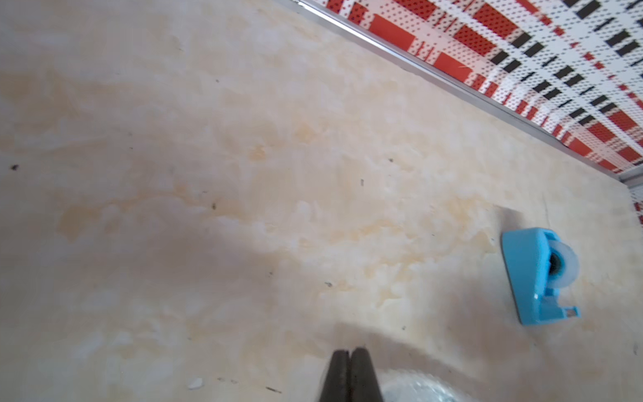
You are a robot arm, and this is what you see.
### Which is farther out, the point at <67, 360> or the blue tape dispenser at <536, 277>? Use a full sentence.
Checking the point at <67, 360> against the blue tape dispenser at <536, 277>, the farther from the camera turns out to be the blue tape dispenser at <536, 277>.

### Report the depth value at the point at <431, 127>. Use a full sentence.
Looking through the camera, the point at <431, 127> is about 33.2cm away.

### Work out how far the point at <556, 78> is from the camera's viewpoint. Use a full sentence.
The point at <556, 78> appears at a camera distance of 41.2cm.

### How far away does the point at <632, 389> sit from the point where this was shot? Use a full sentence.
The distance from the camera to the point at <632, 389> is 34.1cm.

### Checking: how far is the blue tape dispenser at <536, 277> from the point at <44, 142>? Use a full sentence.
The Euclidean distance from the blue tape dispenser at <536, 277> to the point at <44, 142> measures 41.5cm.

### I want to know how far the point at <556, 78> is from the point at <632, 389>. Use a full sentence.
The distance from the point at <556, 78> to the point at <632, 389> is 43.8cm.

